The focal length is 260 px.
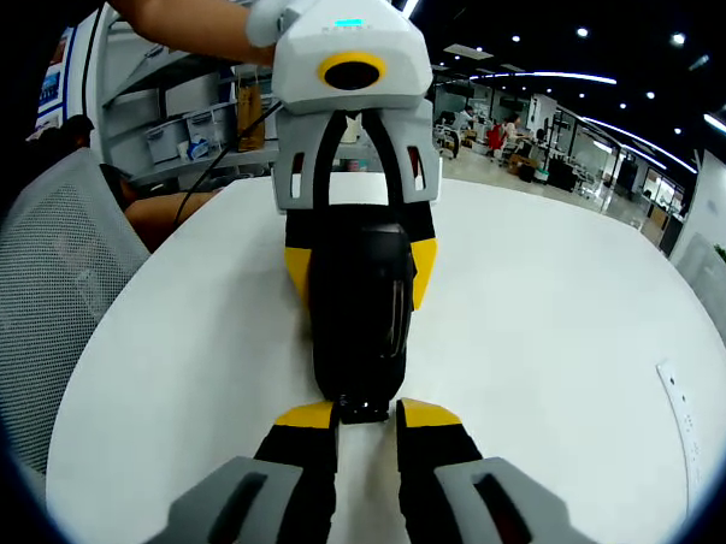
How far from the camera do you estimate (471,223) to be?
30.7cm

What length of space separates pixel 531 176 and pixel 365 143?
394.5cm

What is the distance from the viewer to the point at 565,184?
3400 millimetres

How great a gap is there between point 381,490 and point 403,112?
0.680 feet

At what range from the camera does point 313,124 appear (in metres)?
0.13

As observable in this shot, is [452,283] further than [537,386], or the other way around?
[452,283]

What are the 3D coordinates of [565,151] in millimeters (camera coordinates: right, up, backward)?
(4156, 2597, -3588)

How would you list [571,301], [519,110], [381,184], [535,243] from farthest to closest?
[519,110]
[381,184]
[535,243]
[571,301]

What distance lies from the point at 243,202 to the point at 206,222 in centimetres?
6.8

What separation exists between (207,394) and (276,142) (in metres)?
1.10

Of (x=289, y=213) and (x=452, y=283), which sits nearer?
(x=289, y=213)

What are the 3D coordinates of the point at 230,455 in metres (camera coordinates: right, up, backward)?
(-0.071, -0.095, -0.094)

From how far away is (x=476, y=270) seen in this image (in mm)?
226

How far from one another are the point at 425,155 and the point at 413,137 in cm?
1.4

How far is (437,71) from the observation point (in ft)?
13.61

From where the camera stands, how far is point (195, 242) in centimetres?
25.8

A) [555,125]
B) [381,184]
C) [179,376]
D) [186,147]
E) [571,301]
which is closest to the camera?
[179,376]

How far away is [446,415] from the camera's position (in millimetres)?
84

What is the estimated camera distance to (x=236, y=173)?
1.48 m

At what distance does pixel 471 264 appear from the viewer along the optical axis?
0.23 m

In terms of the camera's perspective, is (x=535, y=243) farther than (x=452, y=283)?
Yes

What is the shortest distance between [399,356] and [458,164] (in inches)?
160.55

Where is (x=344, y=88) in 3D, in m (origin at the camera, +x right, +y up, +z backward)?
(-0.009, 0.086, -0.096)
